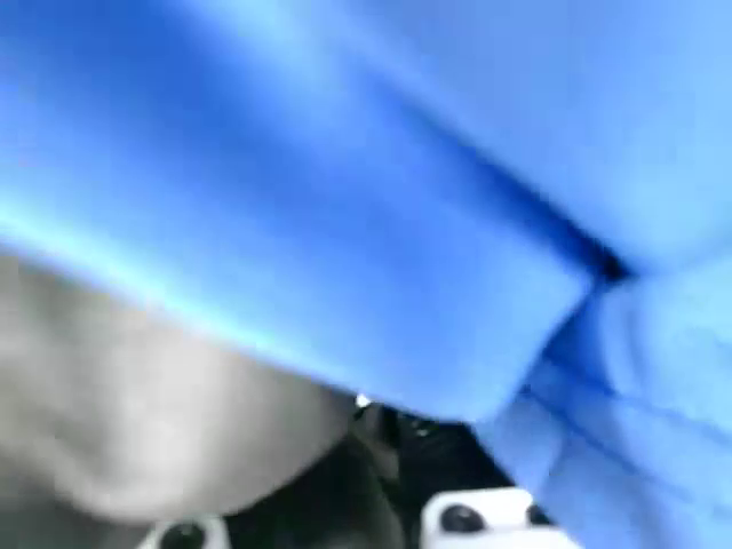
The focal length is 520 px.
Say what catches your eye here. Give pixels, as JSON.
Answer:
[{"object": "blue cloth", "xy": [344, 172]}]

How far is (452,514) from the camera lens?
0.241 feet
